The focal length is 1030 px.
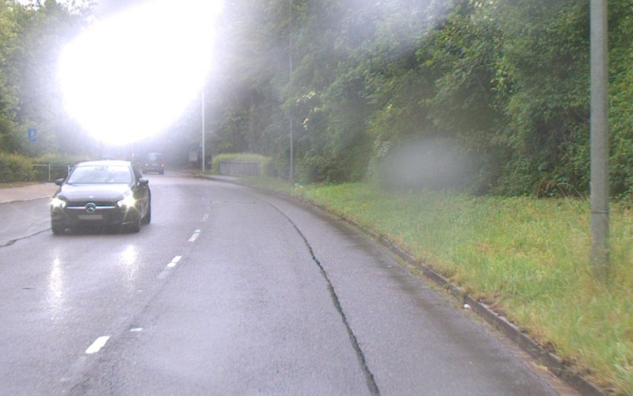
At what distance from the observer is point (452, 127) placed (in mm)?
29239

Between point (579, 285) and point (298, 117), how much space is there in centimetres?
3513

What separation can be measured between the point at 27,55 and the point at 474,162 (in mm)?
25860

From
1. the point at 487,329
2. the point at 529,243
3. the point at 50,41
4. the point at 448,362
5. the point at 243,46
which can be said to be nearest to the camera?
the point at 448,362

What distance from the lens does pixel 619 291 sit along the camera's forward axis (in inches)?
351

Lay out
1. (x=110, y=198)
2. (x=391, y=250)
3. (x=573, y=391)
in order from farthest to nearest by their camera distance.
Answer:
(x=110, y=198)
(x=391, y=250)
(x=573, y=391)

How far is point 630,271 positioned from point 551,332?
4.83 feet

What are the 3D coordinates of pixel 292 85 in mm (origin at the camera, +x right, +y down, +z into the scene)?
(-1000, -4451, 42681)

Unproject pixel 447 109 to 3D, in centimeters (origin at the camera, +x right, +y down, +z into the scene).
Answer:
(355, -228, 2787)

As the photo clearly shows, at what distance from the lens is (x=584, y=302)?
8617 millimetres

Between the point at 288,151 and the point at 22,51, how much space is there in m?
14.1

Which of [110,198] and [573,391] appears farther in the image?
[110,198]

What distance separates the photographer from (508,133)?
25.3m

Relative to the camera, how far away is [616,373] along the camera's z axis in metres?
6.68

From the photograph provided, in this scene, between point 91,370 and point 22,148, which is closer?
point 91,370

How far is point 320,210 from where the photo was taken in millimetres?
28640

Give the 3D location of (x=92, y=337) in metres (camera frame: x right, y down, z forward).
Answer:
(-1.84, 1.09, 8.46)

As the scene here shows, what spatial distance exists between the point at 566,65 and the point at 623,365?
1480 cm

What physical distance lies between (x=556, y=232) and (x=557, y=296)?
206 inches

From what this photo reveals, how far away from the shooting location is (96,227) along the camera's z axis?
21.2 metres

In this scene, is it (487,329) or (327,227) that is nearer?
(487,329)

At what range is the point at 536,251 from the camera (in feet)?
41.3

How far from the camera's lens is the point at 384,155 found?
31841 millimetres
